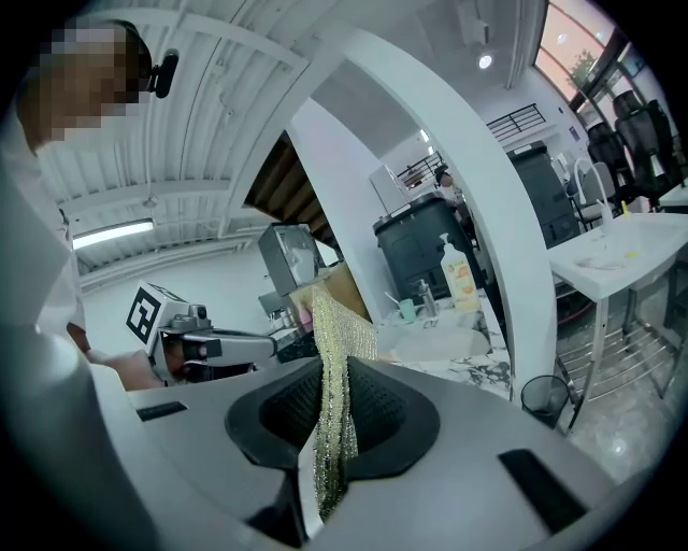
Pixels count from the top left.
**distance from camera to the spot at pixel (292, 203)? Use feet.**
Around 8.0 ft

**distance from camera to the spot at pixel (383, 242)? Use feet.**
Around 3.7 ft

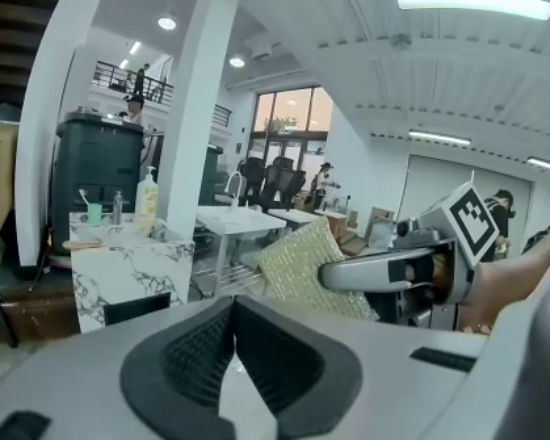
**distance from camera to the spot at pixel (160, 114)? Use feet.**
Around 16.2 ft

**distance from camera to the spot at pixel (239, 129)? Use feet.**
Around 21.7 ft

